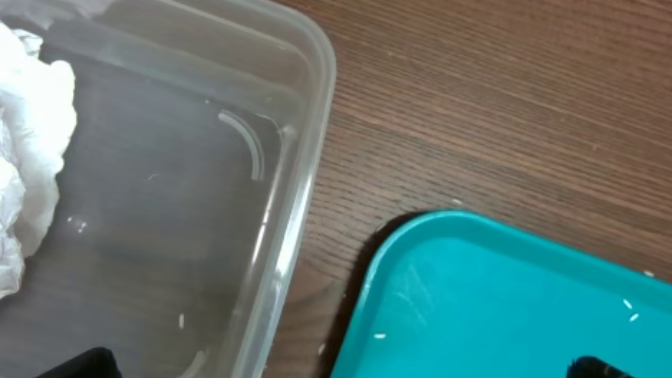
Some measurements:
What is the true 3D distance from the spot at column 465, row 153 to the spot at column 603, row 236?
(A) 0.14 metres (B) 0.07 metres (C) 0.10 metres
C
How far off is the spot at column 465, row 153 from whoever took this picture?
(A) 0.27 metres (B) 0.59 metres
A
What's the depth to the spot at column 412, row 352?
(A) 0.77 metres (B) 0.25 metres (C) 0.36 metres (D) 0.53 metres
B
is the spot at column 341, row 260 closer than 0.1 metres to the camera
(A) Yes (B) No
B
Taking depth into account, what's the distance between the spot at column 412, row 352 and the spot at column 257, row 282?
(A) 0.35 metres (B) 0.09 metres (C) 0.23 metres (D) 0.14 metres
B
Next, the distance between the spot at column 88, row 145 and the spot at column 341, row 260.
(A) 0.14 metres (B) 0.22 metres
A
What's the camera depth reading for the spot at column 257, row 282?
(A) 0.15 metres (B) 0.40 metres (C) 0.24 metres (D) 0.66 metres
C
Which object, the spot at column 603, row 236 or the spot at column 88, row 145, has more distance to the camera?
(A) the spot at column 603, row 236 (B) the spot at column 88, row 145
A
